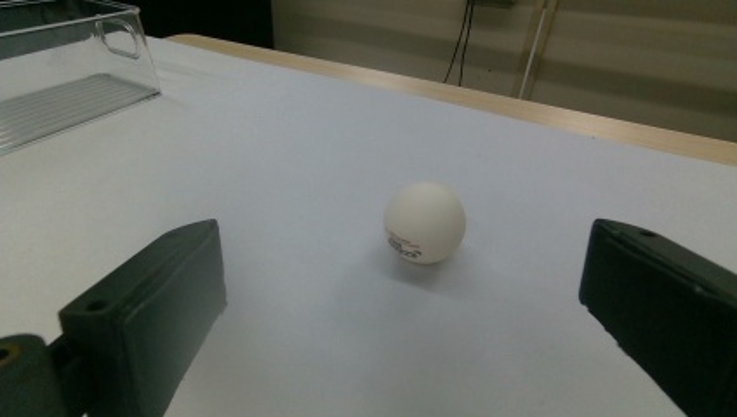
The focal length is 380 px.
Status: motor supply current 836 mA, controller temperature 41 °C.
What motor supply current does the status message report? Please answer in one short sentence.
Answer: The reported motor supply current is 836 mA.
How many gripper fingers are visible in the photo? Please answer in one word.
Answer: Two
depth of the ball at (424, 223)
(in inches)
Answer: approx. 6.8 in
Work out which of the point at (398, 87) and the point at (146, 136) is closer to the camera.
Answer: the point at (146, 136)
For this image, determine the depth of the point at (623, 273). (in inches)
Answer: approx. 3.0 in
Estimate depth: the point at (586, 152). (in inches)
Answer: approx. 11.5 in
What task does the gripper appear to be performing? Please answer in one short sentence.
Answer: The gripper appears to be positioned to pick up a white ball from the table.
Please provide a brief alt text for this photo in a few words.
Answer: White ball between two dark gripper fingers
